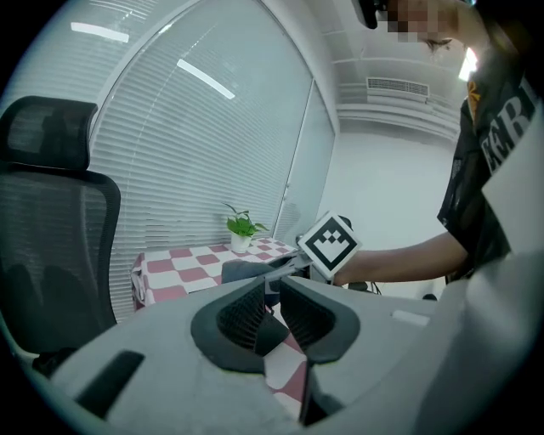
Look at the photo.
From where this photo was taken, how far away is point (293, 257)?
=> About 22.5 cm
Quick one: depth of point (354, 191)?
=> About 172.2 cm
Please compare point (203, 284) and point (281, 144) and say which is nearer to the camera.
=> Point (203, 284)
